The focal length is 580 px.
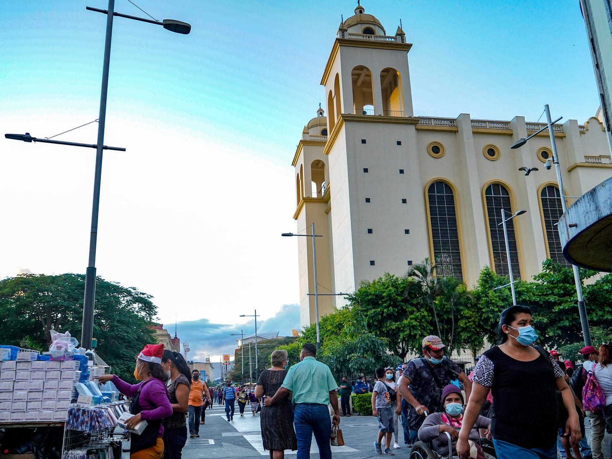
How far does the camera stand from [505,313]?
4118mm

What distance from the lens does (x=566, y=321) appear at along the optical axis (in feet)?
104

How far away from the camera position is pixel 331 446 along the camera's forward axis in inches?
459

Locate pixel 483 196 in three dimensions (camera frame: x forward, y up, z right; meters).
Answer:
(47.13, 2.70, 14.45)

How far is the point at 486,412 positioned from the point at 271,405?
2.62 m

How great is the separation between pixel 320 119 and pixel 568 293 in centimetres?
4235

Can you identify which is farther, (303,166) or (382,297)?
(303,166)

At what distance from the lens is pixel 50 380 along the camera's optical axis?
19.7 ft

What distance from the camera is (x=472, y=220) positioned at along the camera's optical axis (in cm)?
4562

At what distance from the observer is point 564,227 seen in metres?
11.7

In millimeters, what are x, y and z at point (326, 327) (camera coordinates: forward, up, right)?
(40202, -6774, 1409)

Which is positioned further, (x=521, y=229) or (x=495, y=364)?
(x=521, y=229)

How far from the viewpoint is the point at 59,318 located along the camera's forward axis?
40.5 metres

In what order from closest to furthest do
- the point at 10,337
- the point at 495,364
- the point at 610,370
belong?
the point at 495,364, the point at 610,370, the point at 10,337

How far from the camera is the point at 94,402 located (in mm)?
6577

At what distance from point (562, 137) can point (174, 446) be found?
51685 mm

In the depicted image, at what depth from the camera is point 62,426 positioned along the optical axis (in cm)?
598

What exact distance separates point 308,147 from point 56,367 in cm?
5773

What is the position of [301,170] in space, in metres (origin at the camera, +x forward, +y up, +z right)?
(63.56, 6.47, -0.53)

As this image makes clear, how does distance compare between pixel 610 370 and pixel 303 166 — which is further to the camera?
pixel 303 166

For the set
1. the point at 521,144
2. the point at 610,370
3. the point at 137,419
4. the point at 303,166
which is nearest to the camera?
the point at 137,419

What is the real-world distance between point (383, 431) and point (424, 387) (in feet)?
15.0

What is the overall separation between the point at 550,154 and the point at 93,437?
5013 cm
